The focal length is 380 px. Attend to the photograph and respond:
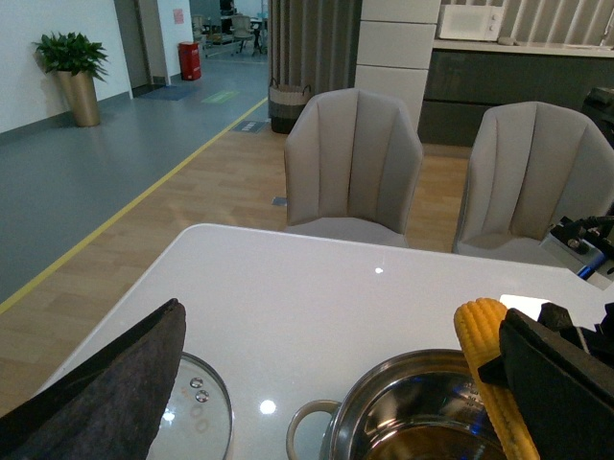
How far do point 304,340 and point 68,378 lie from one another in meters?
0.53

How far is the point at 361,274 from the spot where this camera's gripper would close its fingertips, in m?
0.63

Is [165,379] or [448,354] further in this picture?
[448,354]

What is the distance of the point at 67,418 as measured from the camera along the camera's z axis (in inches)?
2.38

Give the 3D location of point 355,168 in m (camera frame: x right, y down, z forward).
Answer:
(0.185, -0.253, 1.436)

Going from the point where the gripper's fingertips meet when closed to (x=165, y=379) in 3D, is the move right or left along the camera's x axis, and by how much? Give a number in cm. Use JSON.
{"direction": "left", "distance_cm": 4.2}

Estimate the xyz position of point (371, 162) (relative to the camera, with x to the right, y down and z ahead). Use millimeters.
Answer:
(239, -267, 1394)

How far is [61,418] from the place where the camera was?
0.198 feet

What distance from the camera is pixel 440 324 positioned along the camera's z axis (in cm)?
61.9

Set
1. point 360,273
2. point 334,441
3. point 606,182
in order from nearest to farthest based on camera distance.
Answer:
point 334,441, point 360,273, point 606,182

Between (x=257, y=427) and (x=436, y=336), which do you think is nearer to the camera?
(x=257, y=427)

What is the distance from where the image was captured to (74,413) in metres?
0.06

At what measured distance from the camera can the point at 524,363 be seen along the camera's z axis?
0.09 metres

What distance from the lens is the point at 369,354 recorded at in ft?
1.85

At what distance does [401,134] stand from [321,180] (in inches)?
13.25

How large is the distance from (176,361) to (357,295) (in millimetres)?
598

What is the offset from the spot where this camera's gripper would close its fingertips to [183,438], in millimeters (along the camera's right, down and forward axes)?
(-152, 216, 343)

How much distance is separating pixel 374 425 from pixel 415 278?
0.40m

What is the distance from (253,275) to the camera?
2.363 ft

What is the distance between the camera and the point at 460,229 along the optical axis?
53.13 inches

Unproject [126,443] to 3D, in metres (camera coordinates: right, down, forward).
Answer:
(-0.035, 0.041, 0.075)

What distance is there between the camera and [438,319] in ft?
2.06

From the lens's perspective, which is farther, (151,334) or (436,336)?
(436,336)

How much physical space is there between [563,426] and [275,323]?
55.4cm

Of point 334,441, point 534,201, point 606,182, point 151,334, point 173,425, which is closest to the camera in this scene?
point 151,334

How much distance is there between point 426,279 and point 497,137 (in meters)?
0.78

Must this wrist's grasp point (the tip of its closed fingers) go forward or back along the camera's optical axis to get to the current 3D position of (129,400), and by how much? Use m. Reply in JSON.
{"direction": "back", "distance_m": 0.027}
